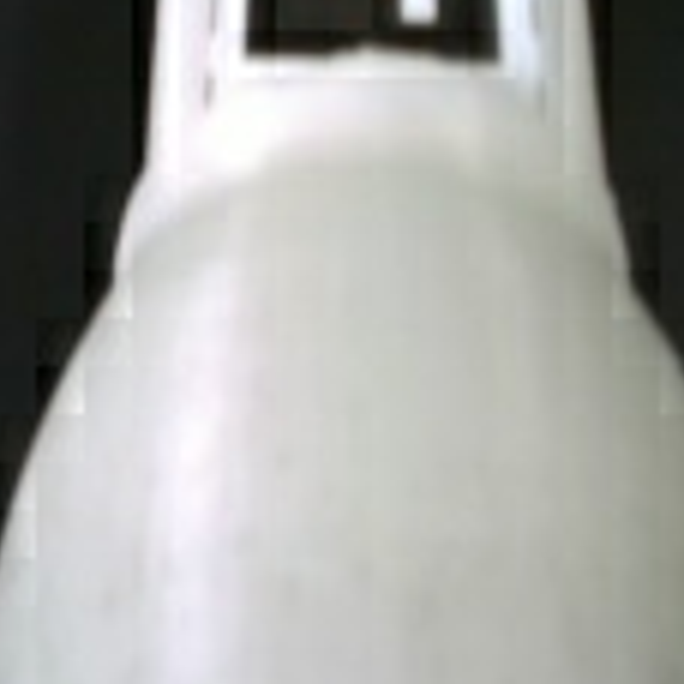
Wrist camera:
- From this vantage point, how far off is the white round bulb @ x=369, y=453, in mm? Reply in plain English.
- In camera coordinates, the white round bulb @ x=369, y=453 has a depth of 53mm.
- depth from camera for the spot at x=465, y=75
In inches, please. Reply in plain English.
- Along the camera's viewing axis, the spot at x=465, y=75 is 2.8in out.
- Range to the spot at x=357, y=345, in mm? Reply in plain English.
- The z-distance from the camera to the spot at x=357, y=345 is 55mm.
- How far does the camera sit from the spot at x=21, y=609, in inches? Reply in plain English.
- The camera sees the spot at x=21, y=609 at a depth of 2.3in.
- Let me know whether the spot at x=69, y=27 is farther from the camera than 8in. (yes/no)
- no
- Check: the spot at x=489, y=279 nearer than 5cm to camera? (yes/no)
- no
